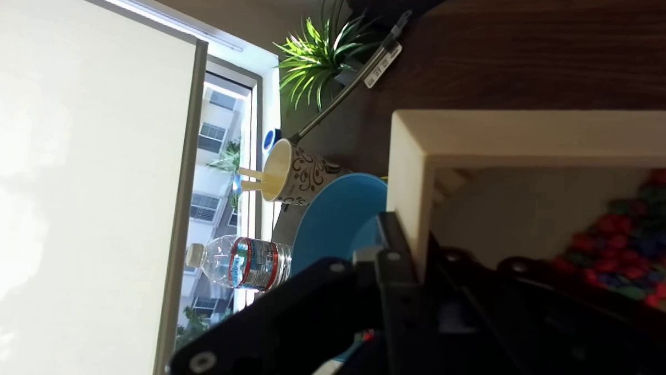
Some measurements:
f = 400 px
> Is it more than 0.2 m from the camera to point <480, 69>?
Yes.
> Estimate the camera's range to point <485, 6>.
~0.47 m.
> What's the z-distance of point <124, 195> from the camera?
~1.30 m.
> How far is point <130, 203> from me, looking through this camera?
~1.29 m.
